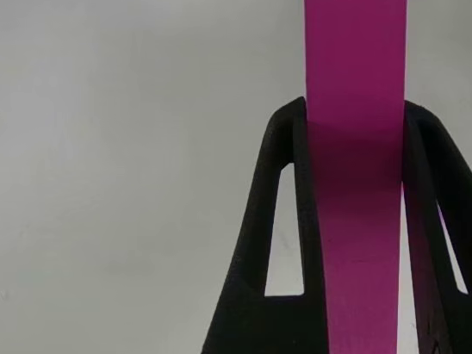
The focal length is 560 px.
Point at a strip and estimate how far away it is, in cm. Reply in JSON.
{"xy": [354, 9], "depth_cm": 11.0}
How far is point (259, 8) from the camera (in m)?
0.20
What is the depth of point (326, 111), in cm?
11.6
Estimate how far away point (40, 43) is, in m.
0.20
